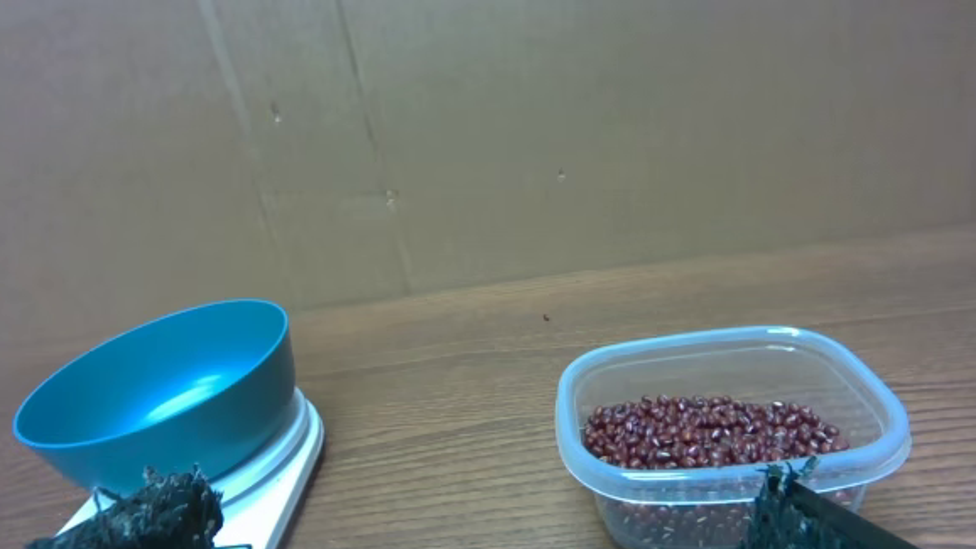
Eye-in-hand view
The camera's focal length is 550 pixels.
The distance separating the blue bowl at [174, 362] from the fingertips is sixteen inches.
Seen from the wrist camera, the white scale at [260, 487] is offset from the fingertips by six inches to the left.
Moving straight along its axis, the tool tip reaches the level of the white scale at [260, 487] after eight inches.
